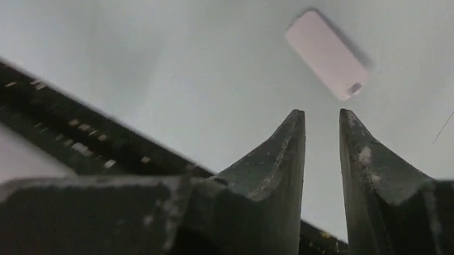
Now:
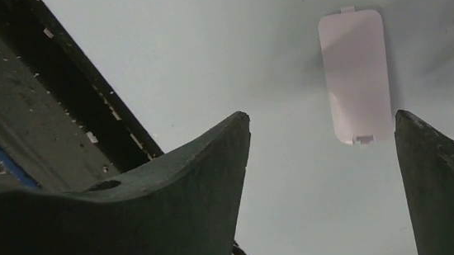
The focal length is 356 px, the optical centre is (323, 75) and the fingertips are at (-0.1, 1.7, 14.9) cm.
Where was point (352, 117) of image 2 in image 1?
[338, 78]
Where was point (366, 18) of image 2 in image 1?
[307, 18]
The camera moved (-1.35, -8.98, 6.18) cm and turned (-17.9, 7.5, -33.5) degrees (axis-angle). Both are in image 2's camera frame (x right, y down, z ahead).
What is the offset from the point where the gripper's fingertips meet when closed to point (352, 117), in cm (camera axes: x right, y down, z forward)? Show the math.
Same point in image 1: (338, 78)
Lens distortion: small
Corrected for the turn = (338, 78) rotated by (17.9, -7.5, 33.5) degrees = (322, -36)
Parallax in y = -36 - 117 = -153 px
Pixels from centre = -36 - 75 = -111 px
Depth = (focal length * move down - pixels from centre * move ahead) / parallax = (356 * (-8.98) - (-111) * 6.18) / (-153) = (-3196.88 - (-685.98)) / (-153) = -2510.9 / (-153) = 16.4 cm
Right of the camera = (x - centre x) * depth / focal length = (352 - 323) * 16.4 / 356 = 1.3 cm
Down from the camera = (y - centre y) * depth / focal length = (117 - 75) * 16.4 / 356 = 1.9 cm
Offset = (right, down, depth) - fingertips = (1.3, 1.9, 16.4) - (-0.1, 1.7, 14.9) = (1.4, 0.2, 1.5) cm
Between the fingers? maybe
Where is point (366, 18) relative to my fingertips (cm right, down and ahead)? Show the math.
Same point in image 1: (307, 18)
Lens distortion: small
Corrected for the turn = (307, 18) rotated by (17.9, -7.5, 33.5) degrees = (331, -114)
Parallax in y = -114 - 18 = -132 px
Pixels from centre = -114 - 75 = -189 px
Depth = (focal length * move down - pixels from centre * move ahead) / parallax = (356 * (-8.98) - (-189) * 6.18) / (-132) = (-3196.88 - (-1168.02)) / (-132) = -2028.86 / (-132) = 15.4 cm
Right of the camera = (x - centre x) * depth / focal length = (366 - 323) * 15.4 / 356 = 1.9 cm
Down from the camera = (y - centre y) * depth / focal length = (18 - 75) * 15.4 / 356 = -2.5 cm
Offset = (right, down, depth) - fingertips = (1.9, -2.5, 15.4) - (-0.1, 1.7, 14.9) = (2.0, -4.2, 0.5) cm
Between the fingers? no
